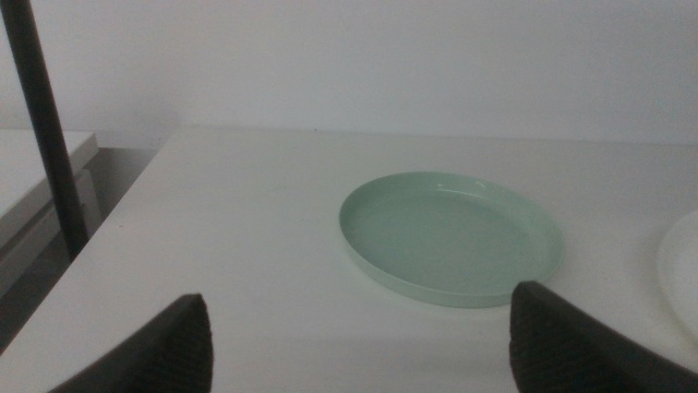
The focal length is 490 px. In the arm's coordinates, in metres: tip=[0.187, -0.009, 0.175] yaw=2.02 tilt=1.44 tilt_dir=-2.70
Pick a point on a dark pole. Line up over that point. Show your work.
Dark pole: pixel (46, 120)
Where the gripper would land: below the image
Gap right in the image ~ -0.227 m
Gap up in the image ~ 0.262 m
Image right, in the arm's axes = (cos(yaw), sin(yaw)) = (cos(2.02), sin(2.02)) = (-0.434, 0.901)
Image up, in the arm's axes = (-sin(yaw), cos(yaw)) = (-0.901, -0.434)
Move = gap right * image right + gap up * image up = -0.227 * (-0.434, 0.901) + 0.262 * (-0.901, -0.434) = (-0.138, -0.318) m
Target = tip + move = (0.187, -0.009) + (-0.138, -0.318) = (0.049, -0.327) m
Distance to move = sqrt((-0.138)**2 + (-0.318)**2) = 0.347 m
Lined up before the move (within 0.02 m)? 0.347 >= 0.02, so no
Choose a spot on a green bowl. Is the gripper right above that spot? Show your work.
Green bowl: pixel (452, 236)
Where the gripper would land: below the image
Gap right in the image ~ 0.095 m
Gap up in the image ~ 0.271 m
Image right, in the arm's axes = (cos(yaw), sin(yaw)) = (cos(2.02), sin(2.02)) = (-0.434, 0.901)
Image up, in the arm's axes = (-sin(yaw), cos(yaw)) = (-0.901, -0.434)
Move = gap right * image right + gap up * image up = 0.095 * (-0.434, 0.901) + 0.271 * (-0.901, -0.434) = (-0.285, -0.032) m
Target = tip + move = (0.187, -0.009) + (-0.285, -0.032) = (-0.098, -0.041) m
Distance to move = sqrt((-0.285)**2 + (-0.032)**2) = 0.287 m
Lined up (within 0.02 m)? 0.287 >= 0.02, so no
